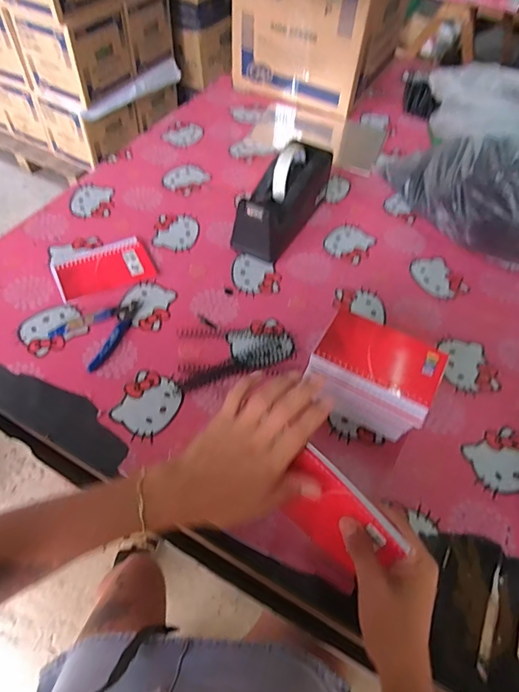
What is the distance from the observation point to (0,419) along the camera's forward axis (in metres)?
0.500

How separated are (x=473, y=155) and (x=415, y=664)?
2.073ft

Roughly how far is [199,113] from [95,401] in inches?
27.84

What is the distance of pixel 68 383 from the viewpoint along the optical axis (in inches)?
21.02

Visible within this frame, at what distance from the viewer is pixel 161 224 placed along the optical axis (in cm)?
71.8

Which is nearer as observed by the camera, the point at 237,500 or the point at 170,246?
the point at 237,500

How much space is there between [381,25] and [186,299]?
0.721 m

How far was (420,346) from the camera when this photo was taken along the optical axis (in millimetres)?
488

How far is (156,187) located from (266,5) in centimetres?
44.5

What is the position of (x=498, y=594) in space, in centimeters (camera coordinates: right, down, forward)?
(23.1, 24.1, 42.5)

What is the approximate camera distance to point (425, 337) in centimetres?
60.5

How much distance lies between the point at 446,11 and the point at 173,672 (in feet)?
8.043

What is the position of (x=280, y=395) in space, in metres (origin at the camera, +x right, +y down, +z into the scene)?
(0.018, 0.044, 0.391)

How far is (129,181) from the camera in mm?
788

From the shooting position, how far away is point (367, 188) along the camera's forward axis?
80.7cm

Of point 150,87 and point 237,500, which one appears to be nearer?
point 237,500

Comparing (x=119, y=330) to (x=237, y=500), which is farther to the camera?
(x=119, y=330)

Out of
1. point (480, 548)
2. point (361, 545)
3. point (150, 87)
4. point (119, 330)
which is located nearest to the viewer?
point (361, 545)

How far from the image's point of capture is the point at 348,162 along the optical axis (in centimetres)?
98.1

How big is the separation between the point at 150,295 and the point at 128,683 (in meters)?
0.460

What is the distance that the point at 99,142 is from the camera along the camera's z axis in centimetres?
211.5

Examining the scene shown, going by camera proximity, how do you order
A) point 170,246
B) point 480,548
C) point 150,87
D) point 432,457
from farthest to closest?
point 150,87 → point 170,246 → point 432,457 → point 480,548

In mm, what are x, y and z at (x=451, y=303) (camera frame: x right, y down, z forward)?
(282, -63, 643)
